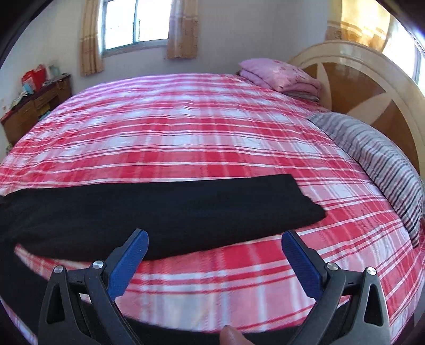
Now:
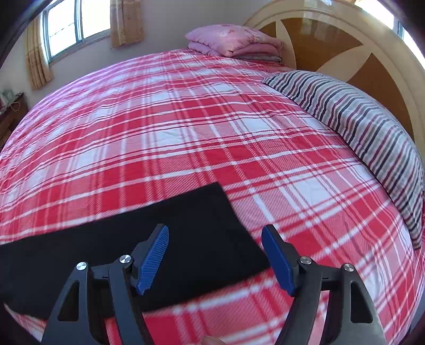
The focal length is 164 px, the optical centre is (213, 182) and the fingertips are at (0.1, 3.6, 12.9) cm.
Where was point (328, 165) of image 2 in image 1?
[351, 180]
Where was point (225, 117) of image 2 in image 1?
[286, 139]
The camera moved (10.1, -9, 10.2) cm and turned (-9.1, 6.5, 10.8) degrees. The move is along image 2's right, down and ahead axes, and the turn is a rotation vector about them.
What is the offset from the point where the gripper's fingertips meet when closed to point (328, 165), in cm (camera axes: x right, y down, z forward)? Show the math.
Match in image 1: (351, 180)
Lens distortion: too large to triangulate
Estimated depth ≈ 23.3 cm
Right of the camera ≈ 20.1 cm
Down from the camera ≈ -3.0 cm
Offset = (right, down, depth) − fingertips = (20.1, -3.0, 23.3) − (0.1, 3.6, 12.9) = (20.0, -6.6, 10.4) cm
Between the fingers? no
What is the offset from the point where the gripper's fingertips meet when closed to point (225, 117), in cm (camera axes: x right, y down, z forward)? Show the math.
Match in image 1: (286, 139)
Lens distortion: too large to triangulate
Estimated depth ≈ 30.6 cm
Right of the camera ≈ 2.4 cm
Down from the camera ≈ -13.1 cm
Offset = (right, down, depth) − fingertips = (2.4, -13.1, 30.6) − (0.1, 3.6, 12.9) = (2.3, -16.7, 17.7) cm
Between the fingers? no
